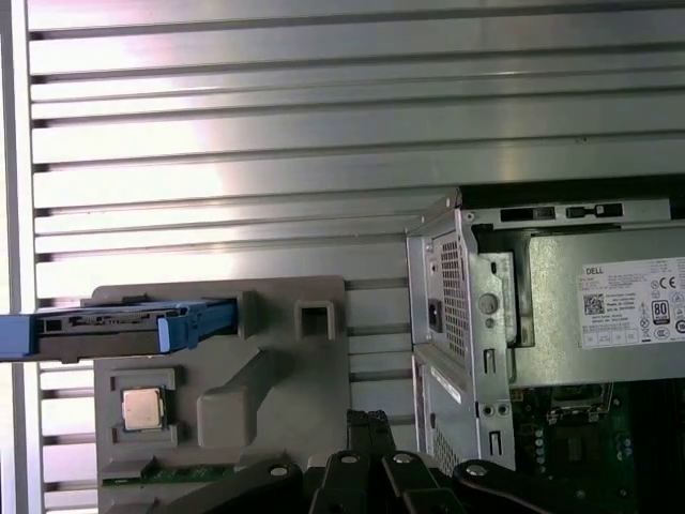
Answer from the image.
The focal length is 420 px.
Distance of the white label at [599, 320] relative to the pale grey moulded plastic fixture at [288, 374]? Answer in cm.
approx. 23.9cm

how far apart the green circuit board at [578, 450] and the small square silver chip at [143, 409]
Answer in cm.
approx. 36.0cm

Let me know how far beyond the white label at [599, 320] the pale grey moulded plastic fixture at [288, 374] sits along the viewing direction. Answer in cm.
approx. 14.8cm

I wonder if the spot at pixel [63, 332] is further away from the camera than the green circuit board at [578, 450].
no

